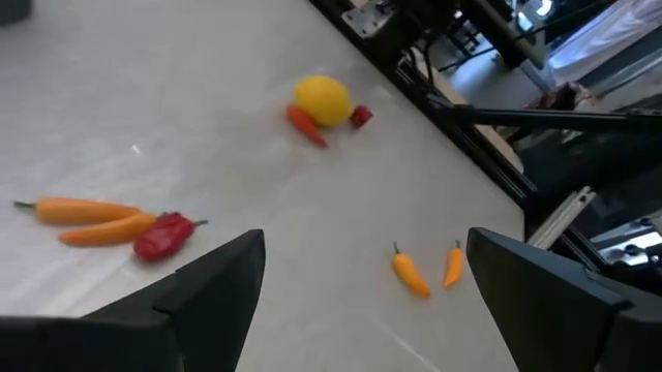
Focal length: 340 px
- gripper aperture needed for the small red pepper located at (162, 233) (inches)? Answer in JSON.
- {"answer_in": 0.9}
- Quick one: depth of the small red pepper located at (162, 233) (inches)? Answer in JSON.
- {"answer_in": 8.4}
